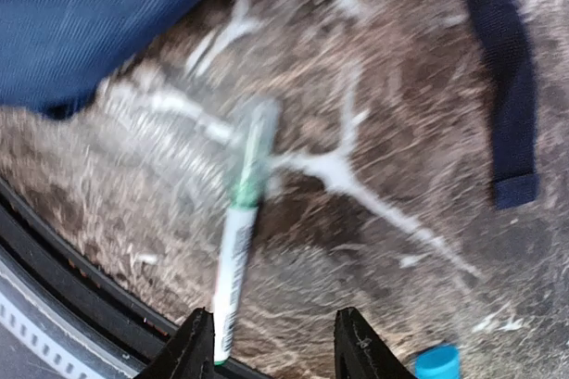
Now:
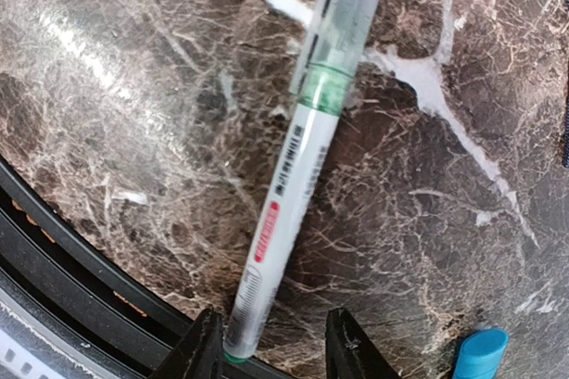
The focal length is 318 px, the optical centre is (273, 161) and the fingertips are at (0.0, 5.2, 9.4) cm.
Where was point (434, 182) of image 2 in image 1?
[354, 239]
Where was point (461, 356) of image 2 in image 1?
[416, 368]
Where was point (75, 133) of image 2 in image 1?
[106, 222]
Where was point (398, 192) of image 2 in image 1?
[325, 248]
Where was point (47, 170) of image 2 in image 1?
[91, 244]
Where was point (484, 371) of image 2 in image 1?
out of view
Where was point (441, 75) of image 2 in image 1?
[348, 161]
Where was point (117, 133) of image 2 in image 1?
[131, 222]
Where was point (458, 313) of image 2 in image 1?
[406, 334]
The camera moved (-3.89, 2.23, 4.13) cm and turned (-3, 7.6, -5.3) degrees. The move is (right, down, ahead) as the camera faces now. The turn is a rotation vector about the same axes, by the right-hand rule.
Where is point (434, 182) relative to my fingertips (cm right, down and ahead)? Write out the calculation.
In image 1: (354, 239)
Lens distortion: too large to triangulate
Estimated depth: about 9.4 cm
Right of the camera: about 5.2 cm
Down from the camera: about 0.7 cm
Offset = (right, down, depth) - fingertips = (5.2, 0.7, 9.4) - (0.0, 5.2, 9.4) = (5.2, -4.5, 0.0) cm
Between the fingers? no
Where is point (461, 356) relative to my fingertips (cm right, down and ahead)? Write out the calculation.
In image 1: (416, 368)
Lens distortion: too large to triangulate
Estimated depth: about 11.1 cm
Right of the camera: about 8.8 cm
Down from the camera: about 9.1 cm
Offset = (right, down, depth) - fingertips = (8.8, 9.1, 11.1) - (0.0, 5.2, 9.4) = (8.8, 3.9, 1.7) cm
Between the fingers? no
